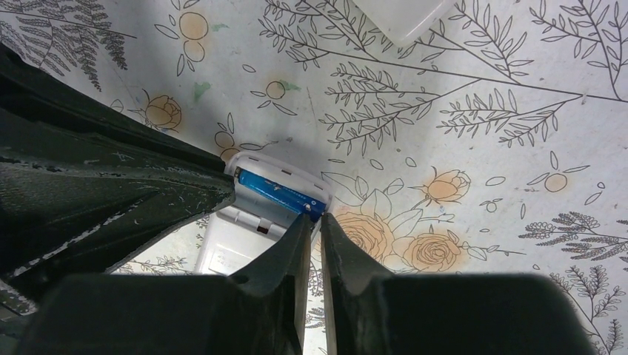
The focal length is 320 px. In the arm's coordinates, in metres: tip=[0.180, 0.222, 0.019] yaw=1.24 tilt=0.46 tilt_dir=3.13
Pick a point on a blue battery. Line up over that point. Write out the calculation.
Blue battery: pixel (297, 203)
Going straight down, the gripper lands at: (315, 219)
Error right in the image ~ -0.008 m
Error up in the image ~ 0.008 m
Image right, in the arm's axes = (cos(yaw), sin(yaw)) = (cos(1.24), sin(1.24)) = (0.325, 0.946)
Image up, in the arm's axes = (-sin(yaw), cos(yaw)) = (-0.946, 0.325)
Move = error right * image right + error up * image up = -0.008 * (0.325, 0.946) + 0.008 * (-0.946, 0.325) = (-0.010, -0.005) m
Goal = tip + move = (0.180, 0.222) + (-0.010, -0.005) = (0.170, 0.217) m
Length of the move = sqrt((-0.010)**2 + (-0.005)**2) = 0.011 m
Lined up before the move (within 0.02 m)? 0.011 < 0.02, so yes
